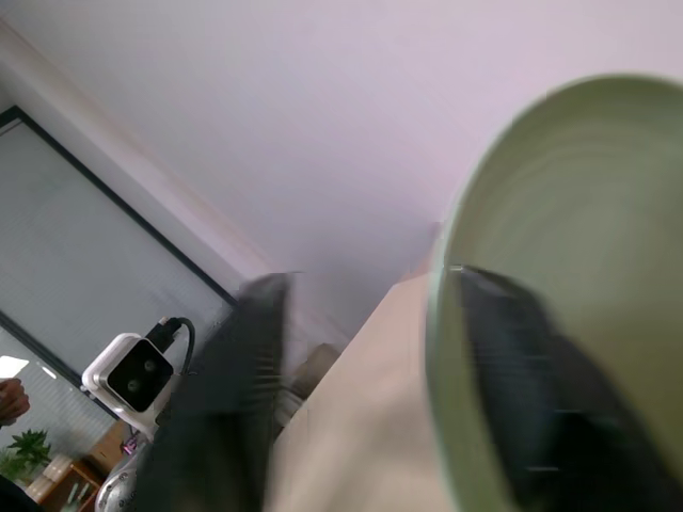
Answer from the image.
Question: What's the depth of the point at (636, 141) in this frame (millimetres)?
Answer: 148 mm.

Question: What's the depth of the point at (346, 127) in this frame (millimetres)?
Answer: 907 mm.

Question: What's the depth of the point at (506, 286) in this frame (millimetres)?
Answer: 88 mm.

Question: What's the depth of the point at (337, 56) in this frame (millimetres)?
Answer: 794 mm.

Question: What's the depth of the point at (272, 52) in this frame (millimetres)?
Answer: 881 mm.

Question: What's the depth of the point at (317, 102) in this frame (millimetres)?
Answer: 907 mm.

